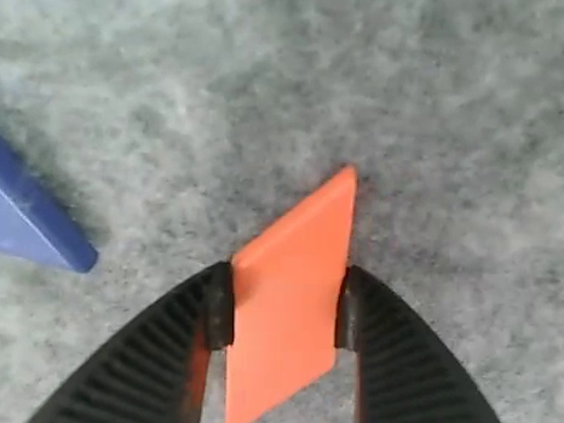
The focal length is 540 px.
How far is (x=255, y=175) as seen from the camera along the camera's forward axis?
0.114 m

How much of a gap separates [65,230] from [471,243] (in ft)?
0.286

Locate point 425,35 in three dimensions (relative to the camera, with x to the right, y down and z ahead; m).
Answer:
(0.027, -0.033, 0.100)

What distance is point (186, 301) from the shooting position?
0.359 ft

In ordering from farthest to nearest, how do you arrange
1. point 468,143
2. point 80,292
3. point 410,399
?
point 80,292, point 468,143, point 410,399

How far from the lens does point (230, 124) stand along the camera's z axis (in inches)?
4.31

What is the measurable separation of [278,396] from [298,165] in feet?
0.194

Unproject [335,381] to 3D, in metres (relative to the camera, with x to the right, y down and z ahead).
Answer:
(0.013, 0.042, 0.136)

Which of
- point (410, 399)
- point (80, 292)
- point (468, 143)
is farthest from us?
point (80, 292)

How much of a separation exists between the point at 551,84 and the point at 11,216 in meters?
0.109

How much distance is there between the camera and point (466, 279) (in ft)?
0.402

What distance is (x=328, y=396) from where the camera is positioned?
139 mm

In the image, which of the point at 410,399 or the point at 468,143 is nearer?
the point at 410,399

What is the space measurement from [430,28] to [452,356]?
59mm

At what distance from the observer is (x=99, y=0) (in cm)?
10.0

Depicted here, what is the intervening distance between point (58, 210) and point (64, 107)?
0.022 m

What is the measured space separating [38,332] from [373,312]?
3.22 inches

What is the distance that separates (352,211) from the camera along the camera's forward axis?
113mm

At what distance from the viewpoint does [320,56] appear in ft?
0.337

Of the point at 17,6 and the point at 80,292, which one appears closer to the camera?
the point at 17,6

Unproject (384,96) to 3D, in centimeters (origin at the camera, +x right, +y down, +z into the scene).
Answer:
(2.0, -2.2, 10.5)

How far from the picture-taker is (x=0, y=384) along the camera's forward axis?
0.143m

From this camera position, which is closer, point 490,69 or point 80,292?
point 490,69
